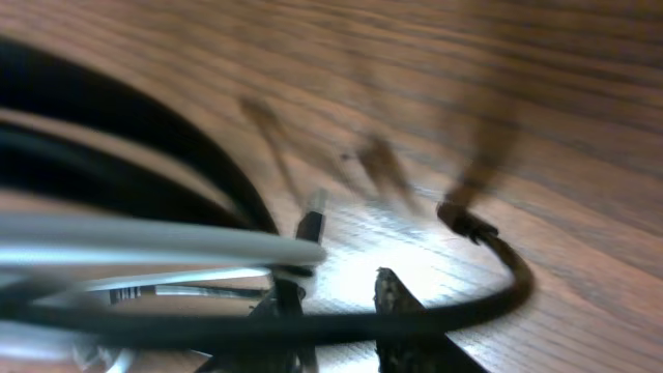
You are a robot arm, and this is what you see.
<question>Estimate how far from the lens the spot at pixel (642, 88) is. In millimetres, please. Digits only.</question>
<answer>116</answer>
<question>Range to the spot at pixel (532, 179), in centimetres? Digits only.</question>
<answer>13.5</answer>
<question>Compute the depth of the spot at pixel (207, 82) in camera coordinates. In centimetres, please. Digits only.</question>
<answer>20.5</answer>
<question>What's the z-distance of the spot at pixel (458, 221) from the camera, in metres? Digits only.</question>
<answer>0.151</answer>
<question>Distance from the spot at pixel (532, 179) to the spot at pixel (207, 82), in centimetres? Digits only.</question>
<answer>18.2</answer>
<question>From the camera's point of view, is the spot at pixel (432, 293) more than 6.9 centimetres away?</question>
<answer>yes</answer>
